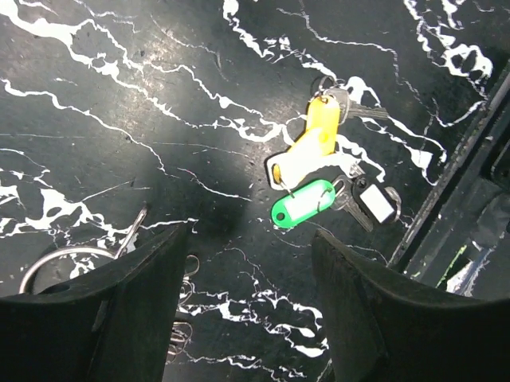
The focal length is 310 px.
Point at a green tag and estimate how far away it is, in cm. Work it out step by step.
Pixel: (314, 198)
Opposite edges: (273, 220), (333, 187)
Size in pixels = sqrt((333 - 273)^2 + (220 - 187)^2) = 68 px
Actual size ≈ 4.8 cm
Distance from the camera = focal length * actual size / size in pixels = 310 * 4.8 / 68 = 21.9 cm
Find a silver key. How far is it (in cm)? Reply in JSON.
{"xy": [344, 202], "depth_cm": 22.9}
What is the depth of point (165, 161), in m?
0.199
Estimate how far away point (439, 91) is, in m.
0.227
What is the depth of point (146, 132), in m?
0.193
